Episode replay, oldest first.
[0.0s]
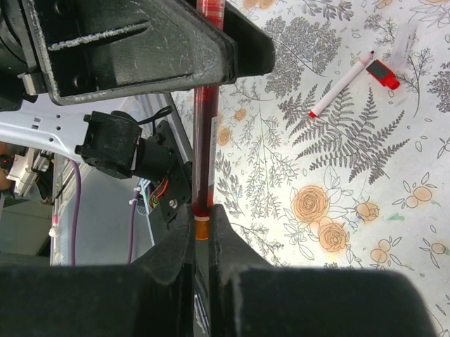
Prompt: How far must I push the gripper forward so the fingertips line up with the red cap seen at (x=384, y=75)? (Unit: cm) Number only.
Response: 16.6

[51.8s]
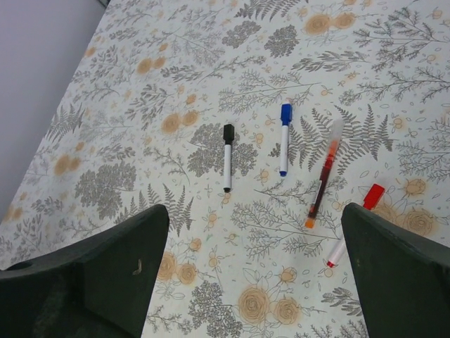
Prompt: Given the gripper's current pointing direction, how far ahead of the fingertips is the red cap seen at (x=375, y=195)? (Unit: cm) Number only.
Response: 11.3

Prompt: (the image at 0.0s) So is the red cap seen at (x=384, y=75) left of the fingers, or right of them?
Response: right

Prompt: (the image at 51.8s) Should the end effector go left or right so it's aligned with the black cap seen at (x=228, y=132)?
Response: left

